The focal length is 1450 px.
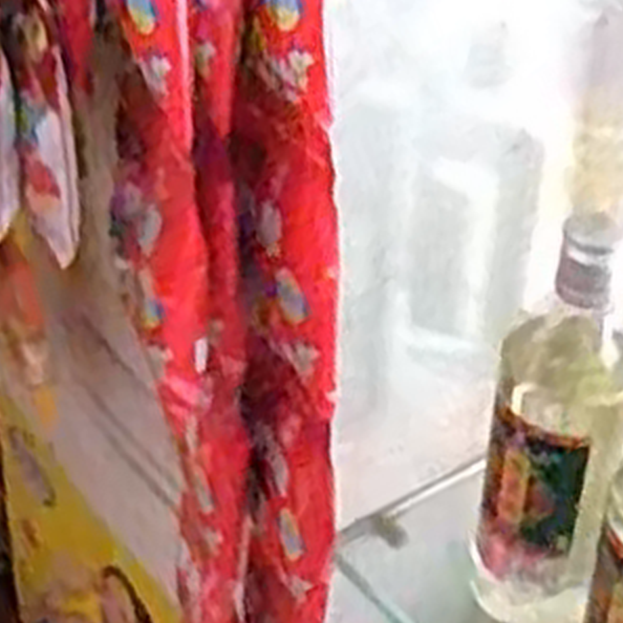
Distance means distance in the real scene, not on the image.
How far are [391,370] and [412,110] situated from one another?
6.15 inches

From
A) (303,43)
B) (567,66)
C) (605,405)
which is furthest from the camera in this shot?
(567,66)

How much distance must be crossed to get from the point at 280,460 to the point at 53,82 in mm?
207

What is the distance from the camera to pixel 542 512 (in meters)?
0.671

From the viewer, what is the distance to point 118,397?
0.944 metres

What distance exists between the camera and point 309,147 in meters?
0.563

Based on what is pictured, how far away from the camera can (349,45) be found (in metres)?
0.868

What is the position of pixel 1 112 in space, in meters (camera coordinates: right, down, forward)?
(-0.119, -0.077, 0.561)

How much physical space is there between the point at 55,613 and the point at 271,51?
0.734m

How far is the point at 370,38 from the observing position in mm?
874

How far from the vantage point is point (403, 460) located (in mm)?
877

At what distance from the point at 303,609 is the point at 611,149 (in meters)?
0.297

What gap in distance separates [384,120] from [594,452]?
237 millimetres

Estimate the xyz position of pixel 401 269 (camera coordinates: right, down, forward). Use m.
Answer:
(0.051, -0.024, 0.816)

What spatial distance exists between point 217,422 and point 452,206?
205 mm

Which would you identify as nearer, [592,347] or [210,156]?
[210,156]

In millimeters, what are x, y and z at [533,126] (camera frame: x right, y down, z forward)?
(120, -100, 779)

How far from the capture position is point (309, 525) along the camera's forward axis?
671mm

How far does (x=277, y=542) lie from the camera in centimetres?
68.0

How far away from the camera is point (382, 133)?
79.0 centimetres

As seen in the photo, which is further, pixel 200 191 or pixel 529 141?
pixel 529 141

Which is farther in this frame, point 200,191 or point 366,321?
point 366,321

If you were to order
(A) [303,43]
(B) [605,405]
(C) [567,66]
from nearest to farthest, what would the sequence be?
(A) [303,43] → (B) [605,405] → (C) [567,66]
